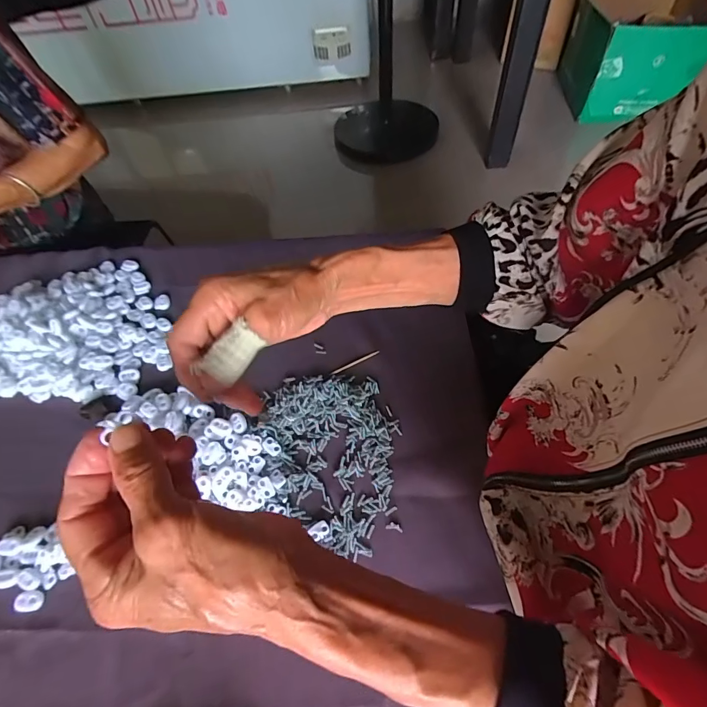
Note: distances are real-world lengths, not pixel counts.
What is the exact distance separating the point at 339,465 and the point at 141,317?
31.4cm

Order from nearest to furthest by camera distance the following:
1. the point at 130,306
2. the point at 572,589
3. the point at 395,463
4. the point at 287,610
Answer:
the point at 287,610 < the point at 572,589 < the point at 395,463 < the point at 130,306

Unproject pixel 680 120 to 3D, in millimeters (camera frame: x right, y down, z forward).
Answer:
(173, -123, 219)

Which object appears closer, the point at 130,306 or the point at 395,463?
the point at 395,463

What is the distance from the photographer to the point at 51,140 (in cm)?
56.7

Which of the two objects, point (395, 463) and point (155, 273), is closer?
point (395, 463)

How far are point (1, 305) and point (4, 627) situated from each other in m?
0.375

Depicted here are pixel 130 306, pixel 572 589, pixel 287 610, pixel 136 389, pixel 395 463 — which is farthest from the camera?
pixel 130 306

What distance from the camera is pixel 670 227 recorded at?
22.9cm

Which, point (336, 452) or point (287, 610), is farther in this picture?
point (336, 452)

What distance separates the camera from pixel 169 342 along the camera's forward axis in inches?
9.67

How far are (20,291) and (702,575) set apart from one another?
71.1cm

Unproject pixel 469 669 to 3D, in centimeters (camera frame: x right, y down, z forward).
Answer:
(5.4, 14.6, 18.5)

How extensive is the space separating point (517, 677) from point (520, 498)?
134 millimetres

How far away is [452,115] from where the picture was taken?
1.682 m

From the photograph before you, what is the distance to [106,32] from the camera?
61.56 inches

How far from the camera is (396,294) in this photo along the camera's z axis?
32.0cm

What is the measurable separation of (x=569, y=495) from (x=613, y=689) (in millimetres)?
122

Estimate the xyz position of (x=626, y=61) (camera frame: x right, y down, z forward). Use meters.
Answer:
(0.916, -0.976, 1.388)

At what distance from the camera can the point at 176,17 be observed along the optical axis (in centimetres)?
162.0

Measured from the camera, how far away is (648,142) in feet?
0.786

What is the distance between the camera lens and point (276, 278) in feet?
0.843

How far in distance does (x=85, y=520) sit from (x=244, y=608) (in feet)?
0.263
